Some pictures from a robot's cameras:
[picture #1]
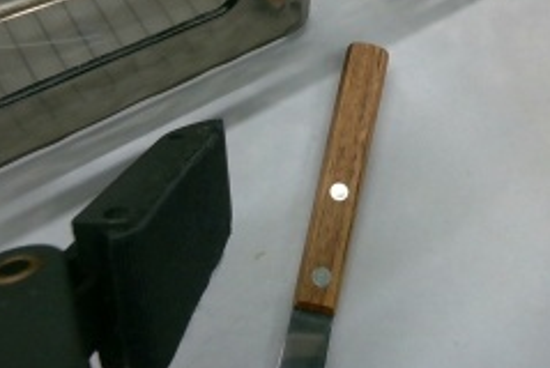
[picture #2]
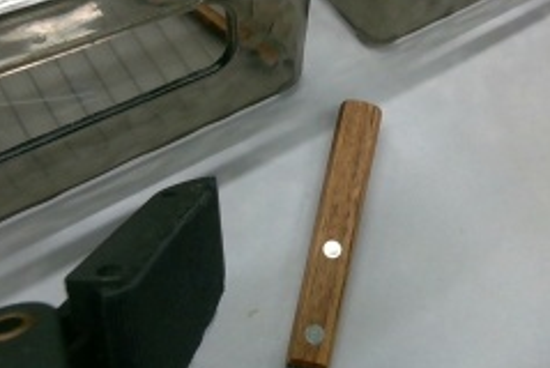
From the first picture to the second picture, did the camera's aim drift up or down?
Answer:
up
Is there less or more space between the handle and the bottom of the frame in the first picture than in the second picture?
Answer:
more
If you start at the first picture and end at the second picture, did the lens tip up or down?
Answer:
up
